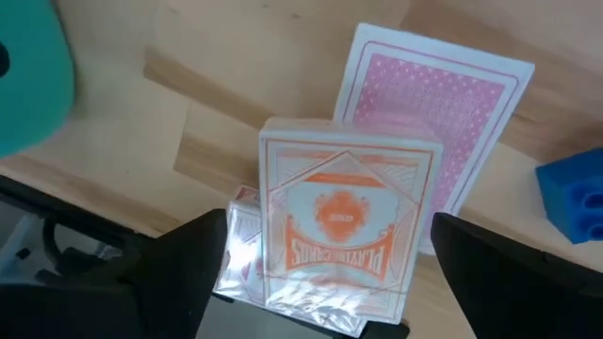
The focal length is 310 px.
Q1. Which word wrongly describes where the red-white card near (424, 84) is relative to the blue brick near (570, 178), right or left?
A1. right

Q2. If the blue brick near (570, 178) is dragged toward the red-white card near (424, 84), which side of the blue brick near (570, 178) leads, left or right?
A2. left

